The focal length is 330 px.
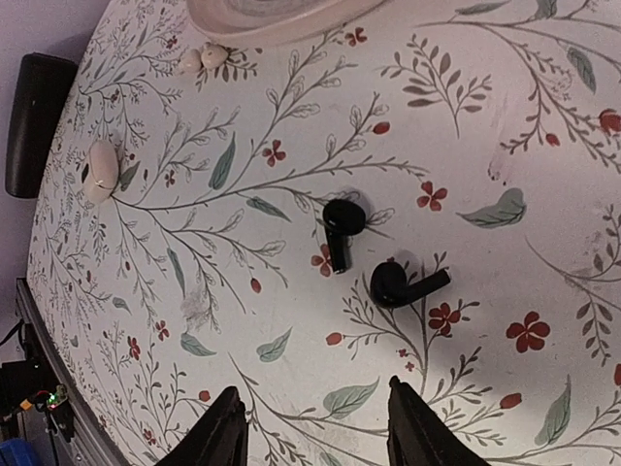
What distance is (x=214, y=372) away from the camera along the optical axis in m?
0.177

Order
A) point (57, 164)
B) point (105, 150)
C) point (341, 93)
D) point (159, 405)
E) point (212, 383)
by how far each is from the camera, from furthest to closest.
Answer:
1. point (57, 164)
2. point (105, 150)
3. point (159, 405)
4. point (212, 383)
5. point (341, 93)

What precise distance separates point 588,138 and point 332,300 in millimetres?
132

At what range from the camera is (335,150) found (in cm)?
15.2

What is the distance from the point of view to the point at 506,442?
0.102m

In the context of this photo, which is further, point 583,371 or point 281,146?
point 281,146

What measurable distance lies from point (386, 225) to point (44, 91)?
0.486 m

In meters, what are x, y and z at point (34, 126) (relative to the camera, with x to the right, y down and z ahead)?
(-0.393, -0.148, 0.338)

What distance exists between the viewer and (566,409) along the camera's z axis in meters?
0.093

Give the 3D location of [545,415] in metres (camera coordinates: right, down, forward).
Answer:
(0.095, 0.075, 0.096)

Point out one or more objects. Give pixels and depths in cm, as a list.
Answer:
- flower-patterned table (505,116): 11.5 cm

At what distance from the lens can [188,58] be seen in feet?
0.641

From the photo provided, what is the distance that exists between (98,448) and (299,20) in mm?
434

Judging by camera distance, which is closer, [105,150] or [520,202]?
[520,202]

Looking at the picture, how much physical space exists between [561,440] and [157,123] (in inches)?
12.12

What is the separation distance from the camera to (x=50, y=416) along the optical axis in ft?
1.140

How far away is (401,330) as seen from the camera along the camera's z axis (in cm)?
13.0

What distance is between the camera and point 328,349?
14.5cm
